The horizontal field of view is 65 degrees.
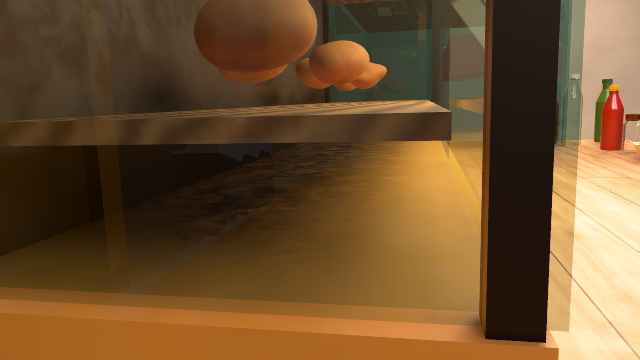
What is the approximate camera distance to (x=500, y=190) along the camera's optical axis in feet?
0.83

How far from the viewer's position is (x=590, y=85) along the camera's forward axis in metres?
4.04

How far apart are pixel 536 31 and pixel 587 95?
4.38 m

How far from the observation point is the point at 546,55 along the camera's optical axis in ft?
0.78

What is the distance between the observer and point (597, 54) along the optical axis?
4.00 meters

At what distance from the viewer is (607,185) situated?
113.1 centimetres

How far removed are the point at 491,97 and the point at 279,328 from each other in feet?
0.56

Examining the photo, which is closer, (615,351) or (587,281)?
(615,351)

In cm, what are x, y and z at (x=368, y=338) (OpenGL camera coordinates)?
(2.6, -8.6, -27.4)

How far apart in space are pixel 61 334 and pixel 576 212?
837 millimetres

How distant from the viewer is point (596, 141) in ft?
6.91

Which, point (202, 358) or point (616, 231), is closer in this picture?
point (202, 358)

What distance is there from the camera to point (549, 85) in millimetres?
241

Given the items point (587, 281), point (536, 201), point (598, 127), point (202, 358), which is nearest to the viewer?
point (536, 201)

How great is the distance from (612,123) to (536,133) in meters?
1.80

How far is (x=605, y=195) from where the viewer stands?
3.354 ft

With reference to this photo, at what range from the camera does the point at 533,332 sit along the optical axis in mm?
261

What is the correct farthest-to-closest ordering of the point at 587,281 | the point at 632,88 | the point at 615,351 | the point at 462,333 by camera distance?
the point at 632,88
the point at 587,281
the point at 615,351
the point at 462,333

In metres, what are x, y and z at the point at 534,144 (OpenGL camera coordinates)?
(0.105, 0.017, -0.246)

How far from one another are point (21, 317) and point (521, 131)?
316mm

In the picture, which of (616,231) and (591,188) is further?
(591,188)

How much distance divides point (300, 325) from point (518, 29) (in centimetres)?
19.4

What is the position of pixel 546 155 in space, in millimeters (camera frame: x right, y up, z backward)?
(111, 12, -246)
